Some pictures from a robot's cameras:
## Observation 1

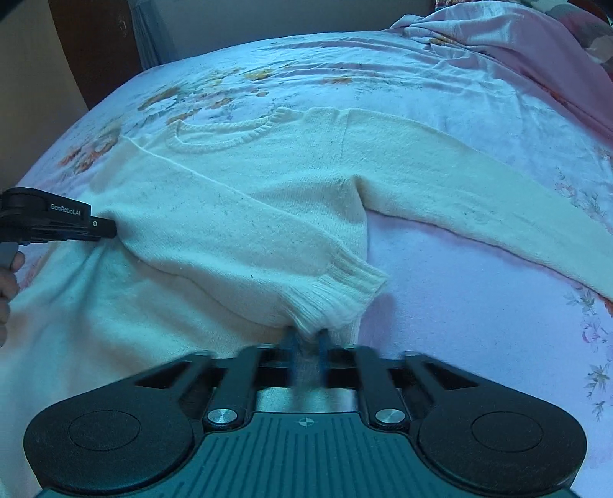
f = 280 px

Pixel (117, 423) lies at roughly 4.6 cm from the camera.
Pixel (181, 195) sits 26.1 cm from the camera.
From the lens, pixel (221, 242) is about 21.0 cm away.
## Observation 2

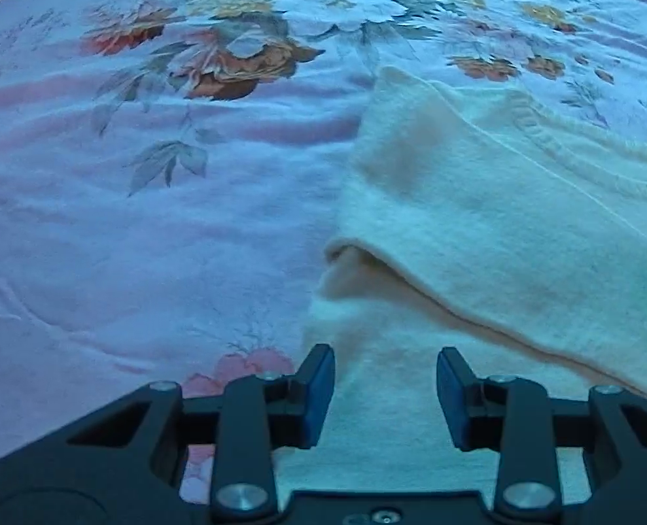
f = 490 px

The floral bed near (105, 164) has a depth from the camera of 30.6 cm.
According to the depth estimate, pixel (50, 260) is 25.4 cm from the camera.
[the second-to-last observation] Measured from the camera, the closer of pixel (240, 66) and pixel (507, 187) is pixel (507, 187).
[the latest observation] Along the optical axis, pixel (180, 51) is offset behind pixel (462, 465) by 22.6 cm.
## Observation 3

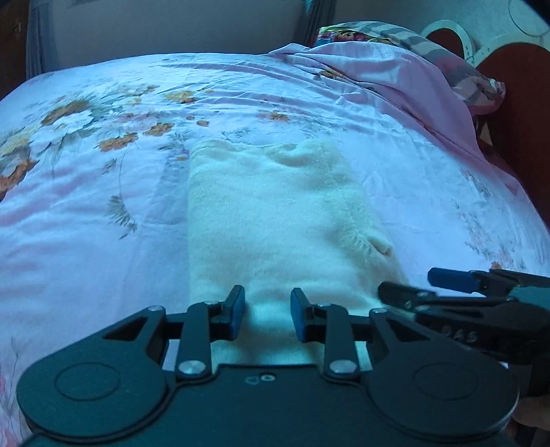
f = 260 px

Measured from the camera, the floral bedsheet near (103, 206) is 21.9 cm away.
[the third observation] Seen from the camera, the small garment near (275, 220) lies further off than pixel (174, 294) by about 4.3 cm.
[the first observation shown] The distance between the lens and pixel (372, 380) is 7.3 cm.
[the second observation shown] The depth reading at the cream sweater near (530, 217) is 26.2 cm.
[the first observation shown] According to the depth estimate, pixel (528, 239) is 18.1 cm from the camera.
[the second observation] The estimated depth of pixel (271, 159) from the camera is 30.3 cm.
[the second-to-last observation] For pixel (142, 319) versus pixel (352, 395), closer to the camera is pixel (352, 395).
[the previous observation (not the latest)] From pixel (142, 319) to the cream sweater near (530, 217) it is 21.8 cm.
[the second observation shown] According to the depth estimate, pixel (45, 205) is 28.3 cm from the camera.
